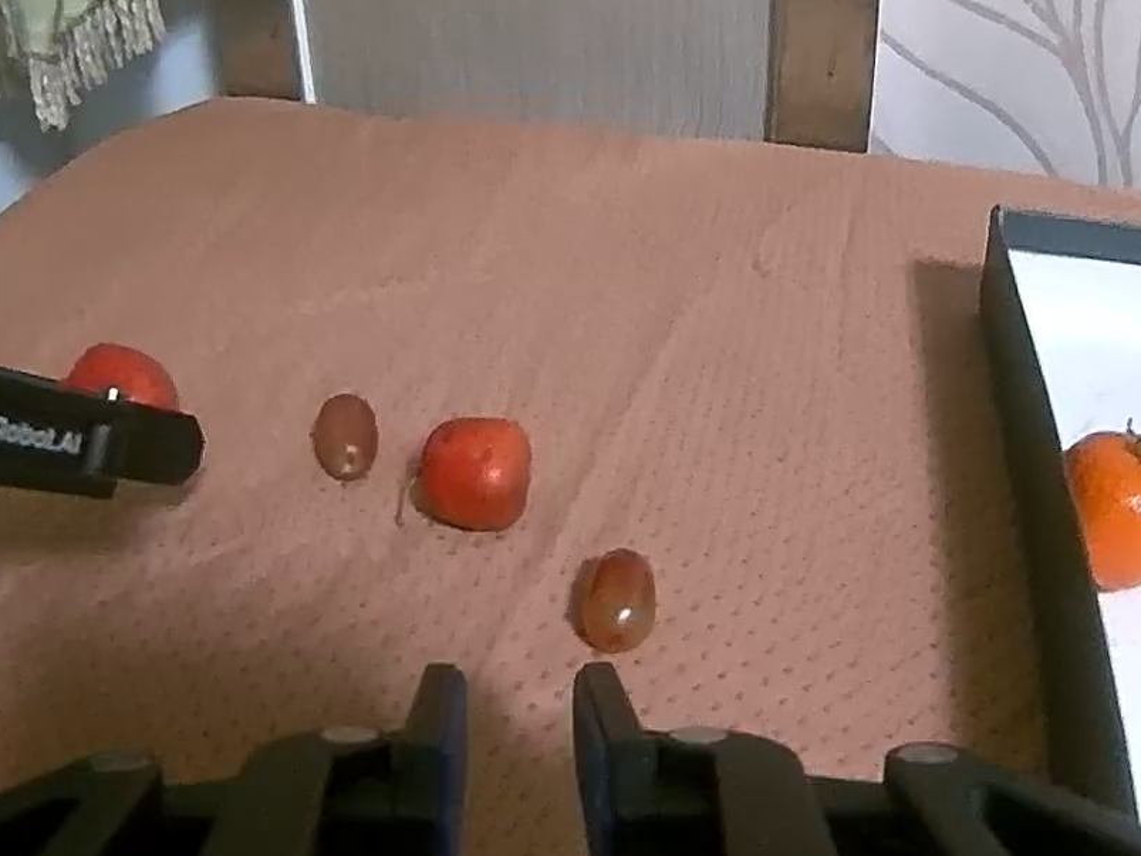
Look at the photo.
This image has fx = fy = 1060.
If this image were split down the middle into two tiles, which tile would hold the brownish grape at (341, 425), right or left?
left

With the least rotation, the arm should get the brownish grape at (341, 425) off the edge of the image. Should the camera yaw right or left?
right

